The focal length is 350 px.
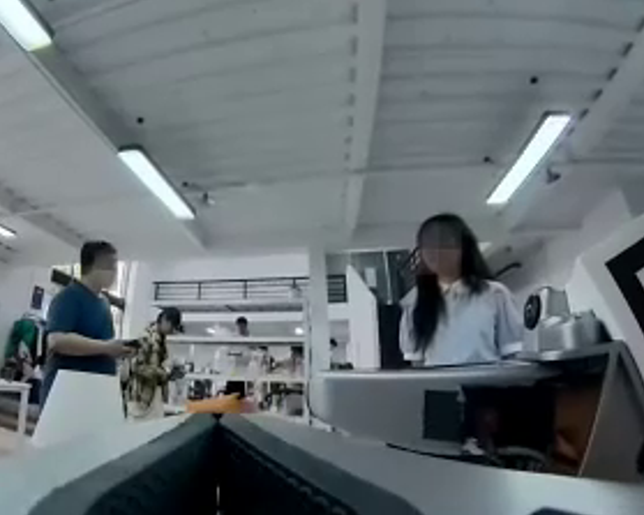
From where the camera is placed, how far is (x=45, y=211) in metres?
3.244

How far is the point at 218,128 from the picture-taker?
2634 mm

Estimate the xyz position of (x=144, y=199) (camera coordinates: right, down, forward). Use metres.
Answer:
(-1.984, -0.666, 3.551)

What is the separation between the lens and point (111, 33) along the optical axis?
5.251 ft

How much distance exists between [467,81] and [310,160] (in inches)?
58.44

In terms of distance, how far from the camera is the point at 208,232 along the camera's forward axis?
4505 mm

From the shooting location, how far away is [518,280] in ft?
19.047

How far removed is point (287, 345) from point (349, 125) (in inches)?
103.00

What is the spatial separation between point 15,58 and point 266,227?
11.250ft

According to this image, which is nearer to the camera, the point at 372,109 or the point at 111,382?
the point at 111,382

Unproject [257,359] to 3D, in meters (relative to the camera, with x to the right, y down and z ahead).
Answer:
(-0.694, 1.162, 3.849)

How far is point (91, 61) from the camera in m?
1.735

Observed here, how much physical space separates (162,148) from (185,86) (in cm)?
80.9

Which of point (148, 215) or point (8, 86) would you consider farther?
point (148, 215)

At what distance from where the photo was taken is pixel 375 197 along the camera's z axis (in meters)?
4.042

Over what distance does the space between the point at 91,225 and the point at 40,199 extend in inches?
33.33

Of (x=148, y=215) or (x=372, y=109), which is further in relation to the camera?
(x=148, y=215)

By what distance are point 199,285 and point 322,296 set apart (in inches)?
68.80

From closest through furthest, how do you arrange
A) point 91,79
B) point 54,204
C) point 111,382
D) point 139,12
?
point 111,382
point 139,12
point 91,79
point 54,204

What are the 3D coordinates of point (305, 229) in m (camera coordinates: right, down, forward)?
(-0.205, -0.367, 4.668)

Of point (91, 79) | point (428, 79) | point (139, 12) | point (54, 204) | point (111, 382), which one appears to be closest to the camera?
point (111, 382)

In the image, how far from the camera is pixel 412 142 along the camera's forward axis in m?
3.118

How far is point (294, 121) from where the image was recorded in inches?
106.38
